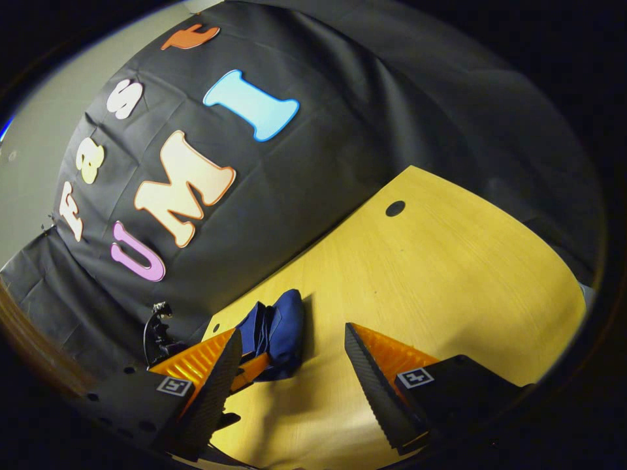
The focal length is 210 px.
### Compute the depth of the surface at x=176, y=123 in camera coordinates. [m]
0.477

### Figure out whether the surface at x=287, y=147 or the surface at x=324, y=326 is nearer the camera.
surface at x=324, y=326

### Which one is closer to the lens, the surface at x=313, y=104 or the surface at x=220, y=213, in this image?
surface at x=313, y=104

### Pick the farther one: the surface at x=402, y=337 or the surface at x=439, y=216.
surface at x=439, y=216

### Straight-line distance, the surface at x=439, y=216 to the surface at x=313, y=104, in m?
0.452

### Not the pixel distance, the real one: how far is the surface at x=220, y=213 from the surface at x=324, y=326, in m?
0.478

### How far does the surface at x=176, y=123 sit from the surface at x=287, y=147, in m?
0.391

